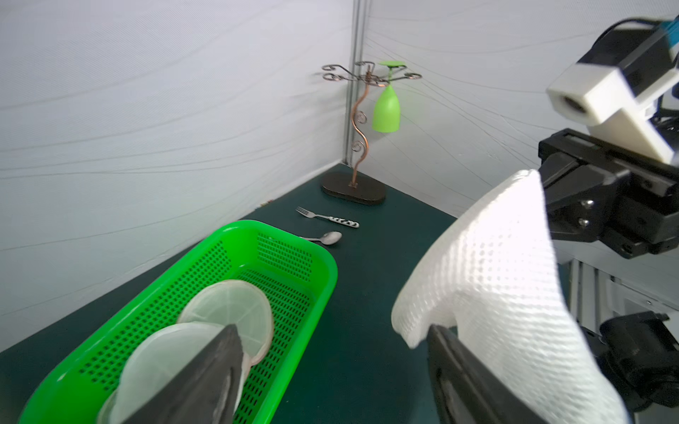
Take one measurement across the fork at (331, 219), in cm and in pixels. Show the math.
Physical size: about 18.5 cm
Edge pixels: (296, 210), (358, 227)
Apparent size = sqrt((358 - 296)^2 + (227 - 210)^2) = 64 px
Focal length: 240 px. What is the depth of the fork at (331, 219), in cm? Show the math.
Distance from the camera = focal length * physical size / apparent size = 240 * 18.5 / 64 = 69.4 cm
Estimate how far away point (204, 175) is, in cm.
54.7
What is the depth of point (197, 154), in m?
0.513
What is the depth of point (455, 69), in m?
0.611
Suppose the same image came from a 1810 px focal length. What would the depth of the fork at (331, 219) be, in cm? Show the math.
Distance from the camera = focal length * physical size / apparent size = 1810 * 18.5 / 64 = 523.2 cm
